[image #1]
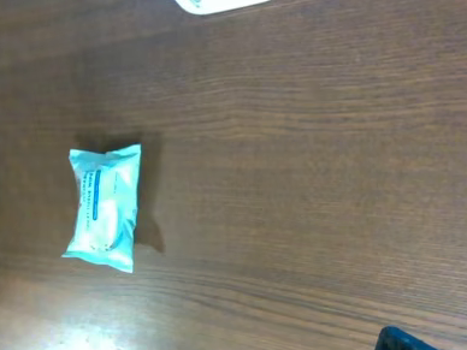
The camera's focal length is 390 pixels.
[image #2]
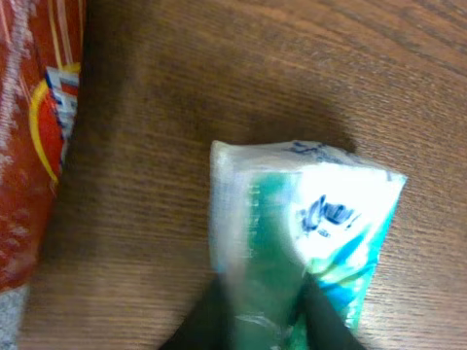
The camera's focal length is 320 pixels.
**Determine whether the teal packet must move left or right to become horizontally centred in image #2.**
left

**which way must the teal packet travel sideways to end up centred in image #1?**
right

